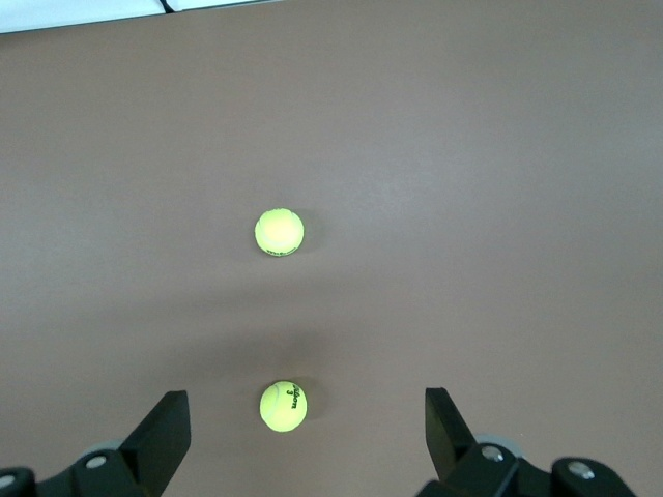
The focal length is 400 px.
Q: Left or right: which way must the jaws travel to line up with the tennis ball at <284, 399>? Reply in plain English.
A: In the photo, the tennis ball at <284, 399> is found to the left of the gripper.
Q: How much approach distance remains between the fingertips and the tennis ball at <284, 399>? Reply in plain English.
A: The tennis ball at <284, 399> lies ahead of the gripper tips, along the gripper axis, by 0.374 meters.
